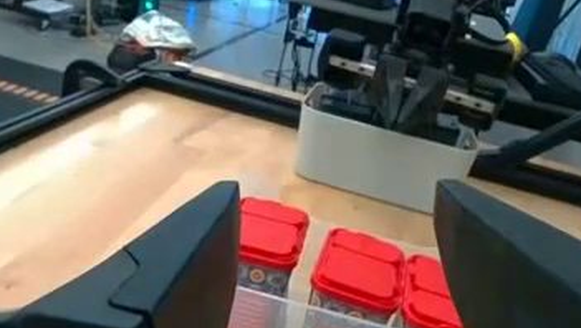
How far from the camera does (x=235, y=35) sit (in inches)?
165.87

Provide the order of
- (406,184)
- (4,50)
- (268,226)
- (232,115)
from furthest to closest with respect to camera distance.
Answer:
(4,50) → (232,115) → (406,184) → (268,226)

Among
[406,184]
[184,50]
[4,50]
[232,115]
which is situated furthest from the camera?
[4,50]

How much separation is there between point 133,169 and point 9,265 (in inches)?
7.29

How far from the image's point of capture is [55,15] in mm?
4127

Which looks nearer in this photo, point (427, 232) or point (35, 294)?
point (35, 294)

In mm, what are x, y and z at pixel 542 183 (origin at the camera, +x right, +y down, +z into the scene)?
(334, 24, 721)

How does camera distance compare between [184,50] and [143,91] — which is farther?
[184,50]

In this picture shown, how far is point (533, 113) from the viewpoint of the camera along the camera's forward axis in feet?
3.171

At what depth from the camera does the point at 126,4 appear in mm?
4720

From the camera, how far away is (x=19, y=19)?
14.125 feet

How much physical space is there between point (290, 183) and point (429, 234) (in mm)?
154

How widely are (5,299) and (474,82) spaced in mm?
447

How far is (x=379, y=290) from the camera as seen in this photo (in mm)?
287

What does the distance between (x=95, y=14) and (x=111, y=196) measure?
458.2 centimetres

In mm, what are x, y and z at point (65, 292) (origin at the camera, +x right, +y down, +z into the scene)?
(-27, 15, 66)

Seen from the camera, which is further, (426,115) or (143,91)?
(143,91)

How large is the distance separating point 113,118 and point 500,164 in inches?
19.89

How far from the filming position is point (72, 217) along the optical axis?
43.5cm

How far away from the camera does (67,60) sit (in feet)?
11.744

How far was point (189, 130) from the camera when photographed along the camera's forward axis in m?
0.660

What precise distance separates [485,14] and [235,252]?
0.552m

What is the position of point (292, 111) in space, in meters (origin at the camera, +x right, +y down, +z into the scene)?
(0.002, -0.075, 0.763)
